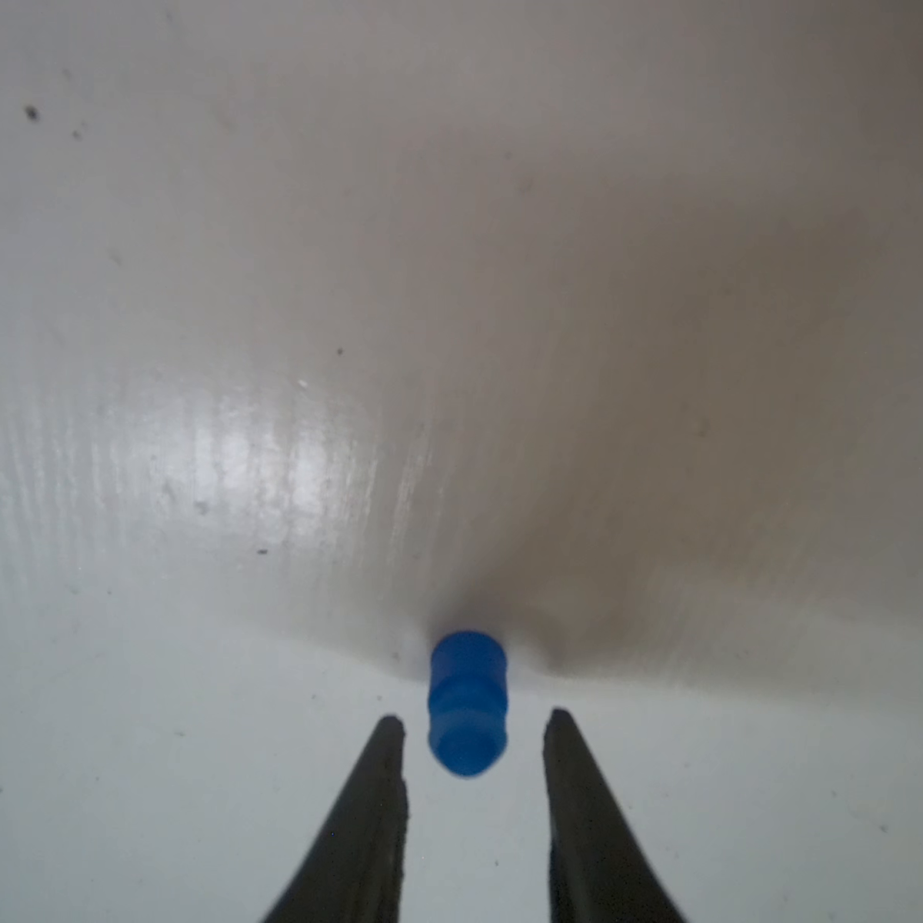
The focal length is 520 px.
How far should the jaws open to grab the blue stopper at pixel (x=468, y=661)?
0.015 meters
